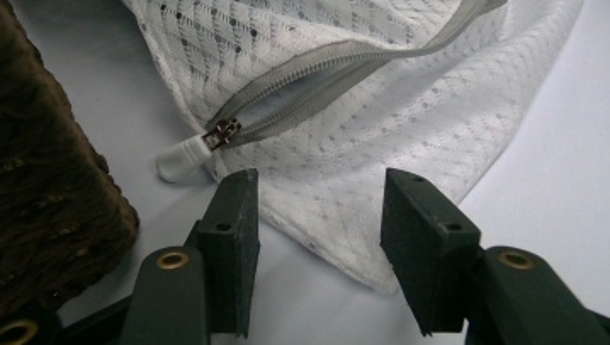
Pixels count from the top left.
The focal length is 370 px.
Question: Give me the range from the camera to the spot at (68, 72). In inches, please. Answer in a sentence.
Answer: The scene depth at the spot at (68, 72) is 5.2 inches.

Question: Compared with the spot at (187, 274), is the spot at (532, 174) farther from the camera? Write 1 for yes and 0 for no.
Answer: 1

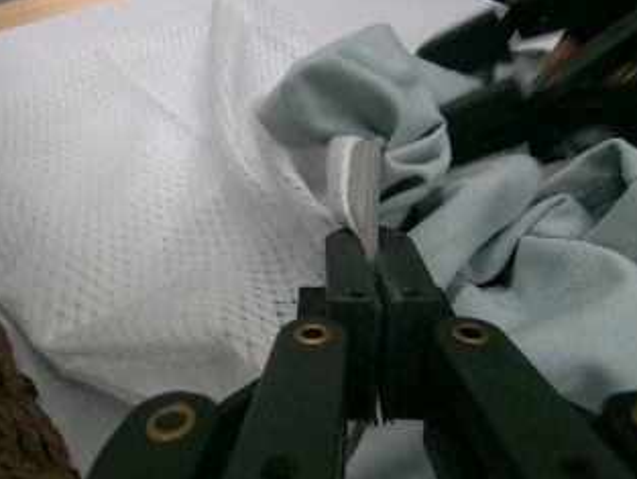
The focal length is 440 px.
Question: Give me the range from the camera to the spot at (55, 221). In inches, please. Answer in a sentence.
Answer: The scene depth at the spot at (55, 221) is 8.6 inches.

Question: Compared with the garment located at (599, 290), is the spot at (357, 392) farther from the camera? Write 1 for yes and 0 for no.
Answer: 0

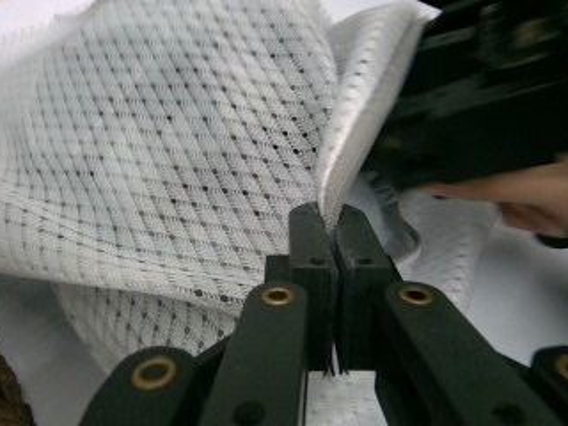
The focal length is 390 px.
Question: Give me the range from the camera to the spot at (306, 94). In inches, please. Answer in a sentence.
Answer: The scene depth at the spot at (306, 94) is 5.4 inches.

Question: Compared with the spot at (348, 297), is the spot at (94, 205) farther from the camera? Write 1 for yes and 0 for no.
Answer: 1

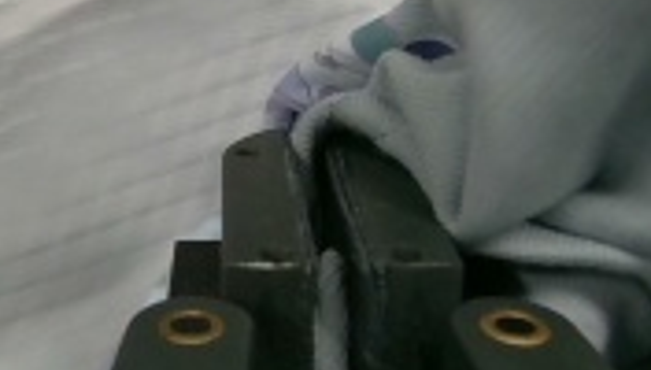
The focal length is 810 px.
Question: Give me the range from the camera to the spot at (234, 353). In inches, please. Answer in a sentence.
Answer: The scene depth at the spot at (234, 353) is 2.7 inches.

